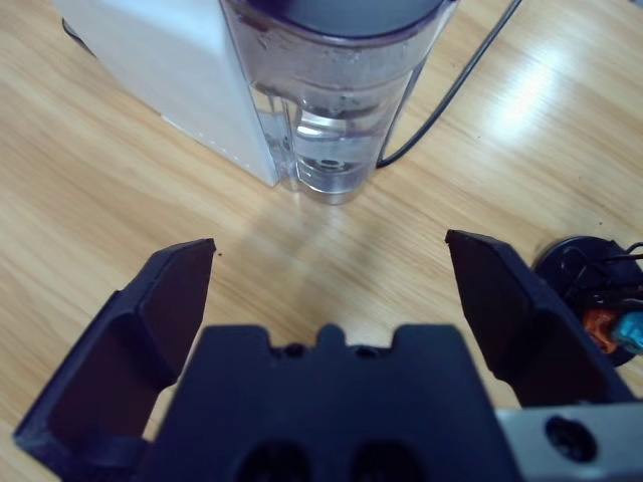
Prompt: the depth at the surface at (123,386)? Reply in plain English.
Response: Seen from the camera, the surface at (123,386) lies at a depth of 7.1cm.

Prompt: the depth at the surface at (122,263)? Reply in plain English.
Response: Seen from the camera, the surface at (122,263) lies at a depth of 24.9cm.

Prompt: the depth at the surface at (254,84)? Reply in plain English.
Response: Seen from the camera, the surface at (254,84) lies at a depth of 13.9cm.

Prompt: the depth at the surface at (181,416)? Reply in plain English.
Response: Seen from the camera, the surface at (181,416) lies at a depth of 4.4cm.

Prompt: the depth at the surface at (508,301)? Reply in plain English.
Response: Seen from the camera, the surface at (508,301) lies at a depth of 8.1cm.

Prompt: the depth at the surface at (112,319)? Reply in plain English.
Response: Seen from the camera, the surface at (112,319) lies at a depth of 6.8cm.

